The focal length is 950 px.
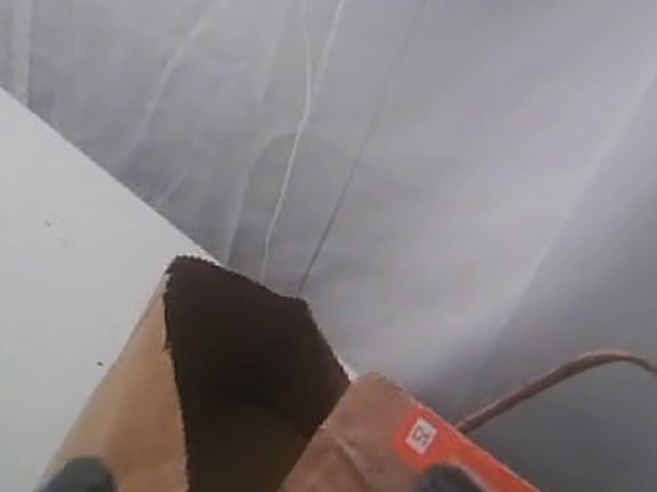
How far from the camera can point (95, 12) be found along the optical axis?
32.73 inches

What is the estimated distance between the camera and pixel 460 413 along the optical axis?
74.0 centimetres

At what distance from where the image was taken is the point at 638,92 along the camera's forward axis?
1.865ft

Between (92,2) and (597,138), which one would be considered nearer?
(597,138)

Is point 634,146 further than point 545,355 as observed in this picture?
No

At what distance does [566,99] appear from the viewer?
59.7cm

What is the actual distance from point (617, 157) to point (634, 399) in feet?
0.550

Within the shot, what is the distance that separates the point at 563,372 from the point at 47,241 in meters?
0.370

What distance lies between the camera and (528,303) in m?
0.668

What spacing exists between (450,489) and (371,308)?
66.3 cm

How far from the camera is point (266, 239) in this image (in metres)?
0.820

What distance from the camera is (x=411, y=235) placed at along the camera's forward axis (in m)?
0.716

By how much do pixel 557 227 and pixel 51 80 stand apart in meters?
0.523

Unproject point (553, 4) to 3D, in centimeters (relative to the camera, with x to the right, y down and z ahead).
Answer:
(13.1, -14.1, 57.9)

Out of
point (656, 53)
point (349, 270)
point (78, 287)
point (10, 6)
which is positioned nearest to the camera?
point (656, 53)

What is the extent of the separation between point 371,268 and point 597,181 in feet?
0.683

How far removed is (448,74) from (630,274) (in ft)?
0.566

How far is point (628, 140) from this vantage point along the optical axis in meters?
0.582

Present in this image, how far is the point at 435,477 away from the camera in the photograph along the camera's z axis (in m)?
0.112

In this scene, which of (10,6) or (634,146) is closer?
(634,146)

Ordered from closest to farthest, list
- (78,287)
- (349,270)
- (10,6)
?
1. (78,287)
2. (349,270)
3. (10,6)

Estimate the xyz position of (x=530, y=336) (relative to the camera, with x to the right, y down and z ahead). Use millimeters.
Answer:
(140, 63, 677)

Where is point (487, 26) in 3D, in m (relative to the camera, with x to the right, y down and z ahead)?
(0.098, -0.136, 0.609)
